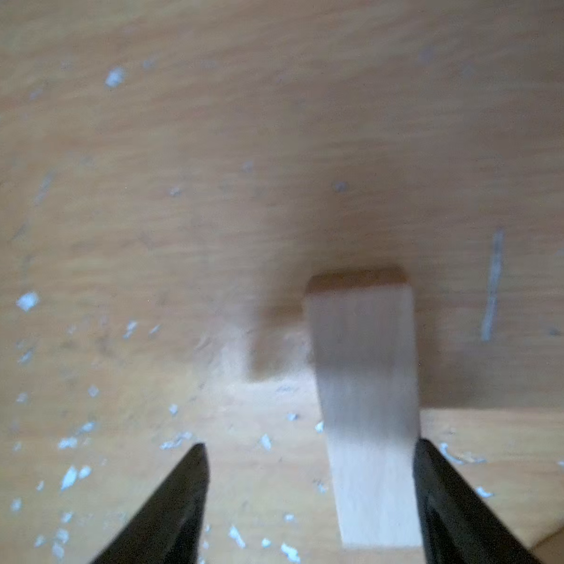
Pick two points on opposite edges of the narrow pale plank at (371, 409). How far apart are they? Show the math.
Physical size ≈ 2.8 cm
Endpoints: (322, 413), (418, 406)
Size in pixels = √((418 − 322)² + (413 − 406)²) = 96 px
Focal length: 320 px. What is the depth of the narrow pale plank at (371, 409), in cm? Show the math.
Distance from the camera = focal length × physical size ÷ size in pixels = 320 × 2.8 ÷ 96 = 9.3 cm
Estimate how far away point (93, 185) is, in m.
0.099
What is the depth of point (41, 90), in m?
0.093
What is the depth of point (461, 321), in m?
0.095
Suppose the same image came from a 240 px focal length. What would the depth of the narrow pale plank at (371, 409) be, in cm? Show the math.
Distance from the camera = focal length × physical size ÷ size in pixels = 240 × 2.8 ÷ 96 = 7.0 cm
